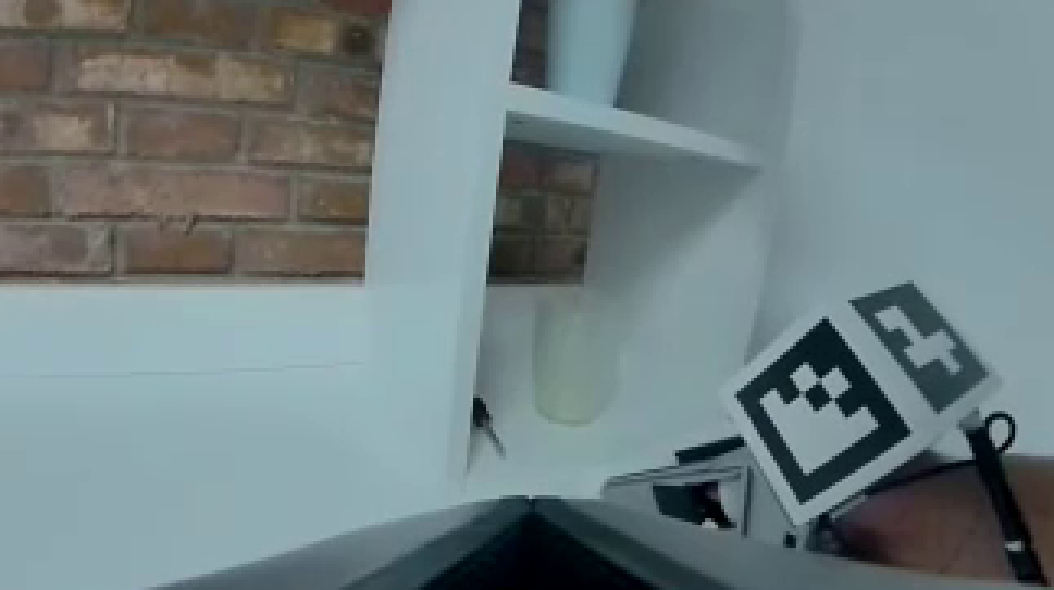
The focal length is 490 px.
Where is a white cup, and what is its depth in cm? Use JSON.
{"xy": [592, 40], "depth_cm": 38.3}
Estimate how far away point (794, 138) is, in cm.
72.0
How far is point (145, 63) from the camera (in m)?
0.383
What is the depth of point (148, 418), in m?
0.311
